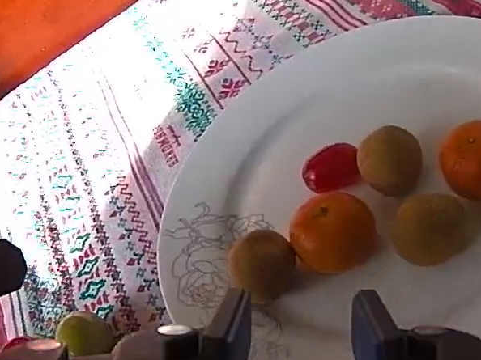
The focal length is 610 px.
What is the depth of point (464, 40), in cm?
28.2
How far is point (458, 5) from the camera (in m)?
0.310
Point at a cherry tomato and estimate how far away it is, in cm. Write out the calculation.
Position in the image: (332, 171)
Edge pixels: (302, 173), (356, 162)
Apparent span = √((356 - 302)² + (173 - 162)²) = 55 px
Real span ≈ 2.3 cm
Distance = focal length · real span / apparent span = 610 · 2.3 / 55 = 25.5 cm
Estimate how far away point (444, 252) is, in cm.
20.8
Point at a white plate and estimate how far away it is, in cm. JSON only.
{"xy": [426, 76], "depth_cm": 28.5}
